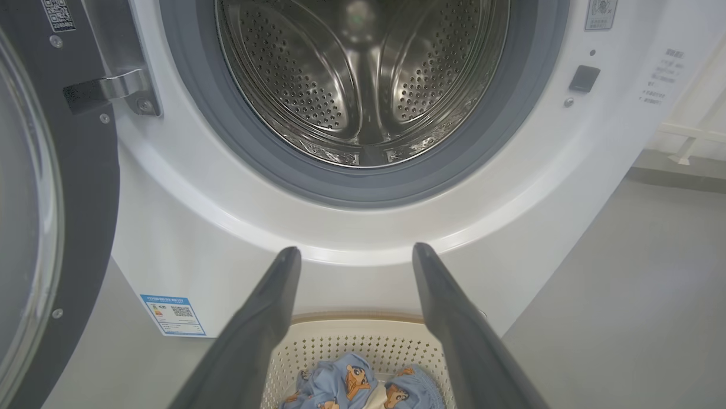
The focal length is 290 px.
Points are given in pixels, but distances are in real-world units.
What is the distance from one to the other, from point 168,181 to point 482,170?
337 millimetres

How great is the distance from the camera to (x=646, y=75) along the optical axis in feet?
0.820

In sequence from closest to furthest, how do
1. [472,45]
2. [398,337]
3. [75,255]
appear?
[75,255]
[398,337]
[472,45]

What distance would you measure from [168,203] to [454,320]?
33.2 centimetres

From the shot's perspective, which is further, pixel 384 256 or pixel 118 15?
pixel 384 256

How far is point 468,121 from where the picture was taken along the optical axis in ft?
1.038

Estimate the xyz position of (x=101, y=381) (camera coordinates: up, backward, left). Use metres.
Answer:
(-0.275, -0.416, 0.409)

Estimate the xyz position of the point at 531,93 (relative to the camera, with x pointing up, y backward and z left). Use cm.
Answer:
(10.5, -27.5, -16.0)

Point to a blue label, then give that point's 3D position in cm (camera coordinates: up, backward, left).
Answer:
[173, 314], at (-16.8, -42.6, 28.8)

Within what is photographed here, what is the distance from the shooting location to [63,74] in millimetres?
188

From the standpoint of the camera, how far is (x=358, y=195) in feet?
1.109

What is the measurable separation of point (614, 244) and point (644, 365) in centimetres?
43.8

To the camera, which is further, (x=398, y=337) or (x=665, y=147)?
(x=665, y=147)

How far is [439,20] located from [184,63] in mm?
474

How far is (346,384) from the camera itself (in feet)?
1.219

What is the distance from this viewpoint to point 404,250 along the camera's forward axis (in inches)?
14.93

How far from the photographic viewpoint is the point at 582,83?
0.889 feet

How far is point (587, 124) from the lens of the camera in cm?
28.8
